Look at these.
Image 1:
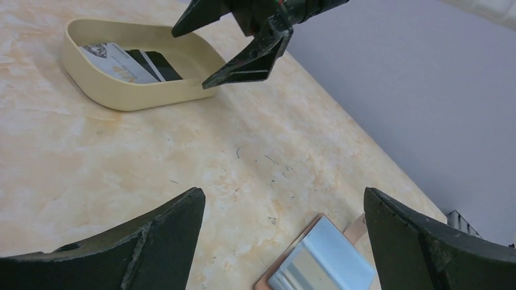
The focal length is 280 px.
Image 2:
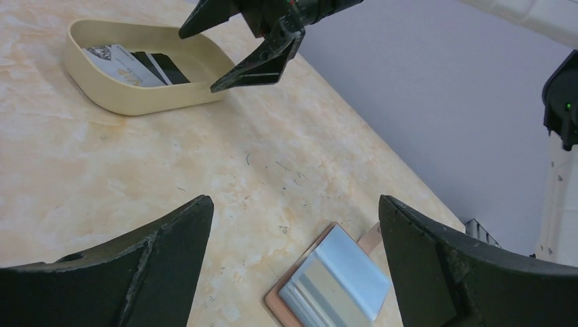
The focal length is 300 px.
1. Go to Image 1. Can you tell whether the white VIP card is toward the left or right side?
Left
